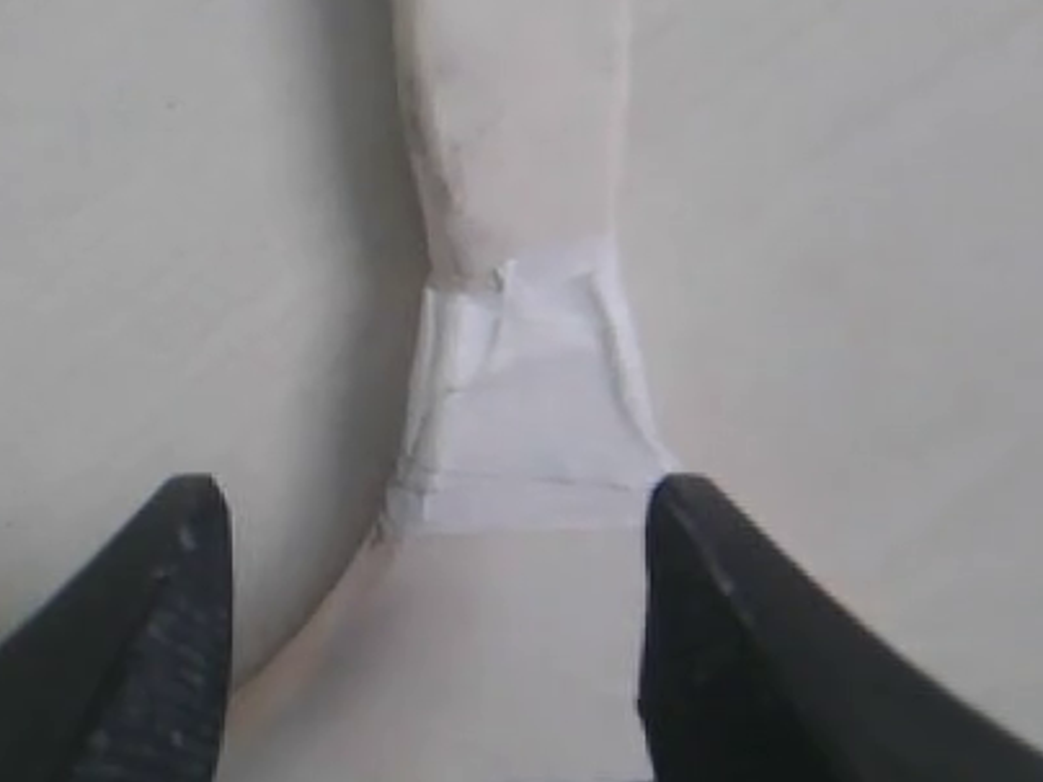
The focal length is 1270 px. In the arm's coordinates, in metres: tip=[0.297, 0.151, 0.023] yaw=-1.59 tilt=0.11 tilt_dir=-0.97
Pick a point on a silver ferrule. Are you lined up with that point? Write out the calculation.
Silver ferrule: pixel (535, 396)
Going straight down, the gripper lands at: (422, 446)
Offset right in the image ≈ 0.013 m
Offset up in the image ≈ 0.005 m
Image right, in the arm's axes = (cos(yaw), sin(yaw)) = (cos(-1.59), sin(-1.59)) = (-0.019, -1.000)
Image up, in the arm's axes = (-sin(yaw), cos(yaw)) = (1.000, -0.019)
Move = offset right × image right + offset up × image up = 0.013 × (-0.019, -1.000) + 0.005 × (1.000, -0.019) = (0.005, -0.013) m
Target = tip + move = (0.297, 0.151) + (0.005, -0.013) = (0.302, 0.138) m
Length of the move = √(0.005² + (-0.013)²) = 0.014 m
Lined up (within 0.02 m)? 0.014 < 0.02, so yes
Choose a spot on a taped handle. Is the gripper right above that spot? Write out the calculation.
Taped handle: pixel (502, 34)
Going straight down, the gripper lands at: (422, 446)
Offset right in the image ≈ 0.007 m
Offset up in the image ≈ 0.046 m
Image right, in the arm's axes = (cos(yaw), sin(yaw)) = (cos(-1.59), sin(-1.59)) = (-0.019, -1.000)
Image up, in the arm's axes = (-sin(yaw), cos(yaw)) = (1.000, -0.019)
Move = offset right × image right + offset up × image up = 0.007 × (-0.019, -1.000) + 0.046 × (1.000, -0.019) = (0.046, -0.008) m
Target = tip + move = (0.297, 0.151) + (0.046, -0.008) = (0.343, 0.143) m
Length of the move = √(0.046² + (-0.008)²) = 0.047 m
Lined up (within 0.02 m)? 0.047 ≥ 0.02, so no
